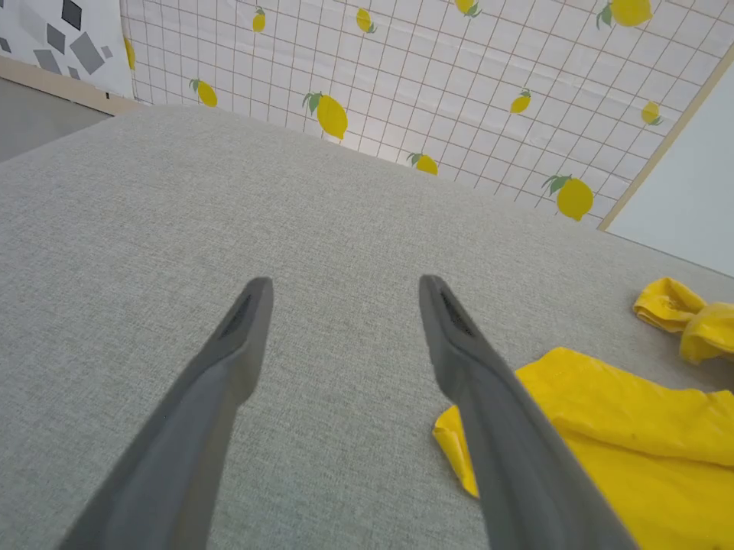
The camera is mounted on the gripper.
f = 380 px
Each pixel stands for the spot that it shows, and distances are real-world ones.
Distance, the point at (699, 332) to the point at (151, 138)?
Answer: roughly 42.9 centimetres
What's the depth to the point at (316, 273)?
Answer: roughly 23.0 centimetres
Does the point at (143, 363) lie beyond 30 centimetres of the camera? True or false?
Answer: false
Compute the depth of the point at (699, 332) in camera coordinates.
Answer: roughly 22.7 centimetres
Depth estimate for the point at (585, 70), please.
Answer: roughly 71.8 centimetres
Depth reading at the point at (172, 86)?
Answer: roughly 90.7 centimetres
For this image, is the camera closer to the point at (151, 138) or not, when compared with the point at (194, 63)? True or false?
Answer: true
